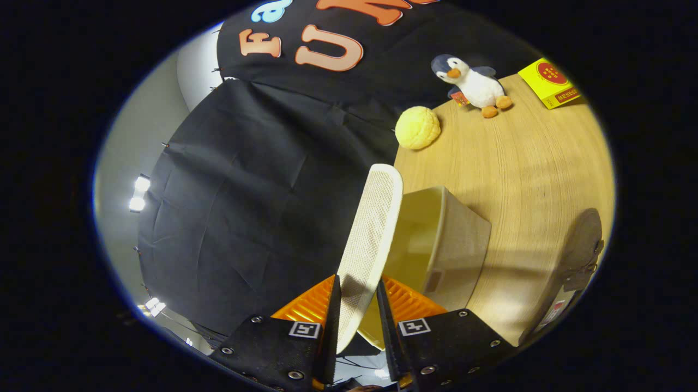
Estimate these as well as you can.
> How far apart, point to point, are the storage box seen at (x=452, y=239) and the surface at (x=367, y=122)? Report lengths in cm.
93.6
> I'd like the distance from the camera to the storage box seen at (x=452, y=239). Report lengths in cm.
18.9
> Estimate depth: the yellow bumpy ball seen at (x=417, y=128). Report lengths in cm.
46.5
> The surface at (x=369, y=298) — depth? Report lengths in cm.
11.8
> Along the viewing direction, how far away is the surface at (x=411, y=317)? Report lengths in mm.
75
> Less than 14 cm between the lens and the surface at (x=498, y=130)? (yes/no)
No.
